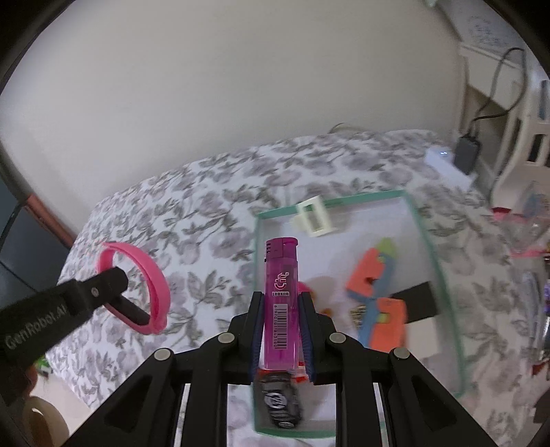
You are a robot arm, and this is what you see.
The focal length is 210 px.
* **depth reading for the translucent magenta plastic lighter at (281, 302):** 0.115 m
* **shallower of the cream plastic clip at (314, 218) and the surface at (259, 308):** the surface at (259, 308)
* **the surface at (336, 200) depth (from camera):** 0.297 m
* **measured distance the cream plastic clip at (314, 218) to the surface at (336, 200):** 0.045 m
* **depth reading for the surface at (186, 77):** 0.367 m
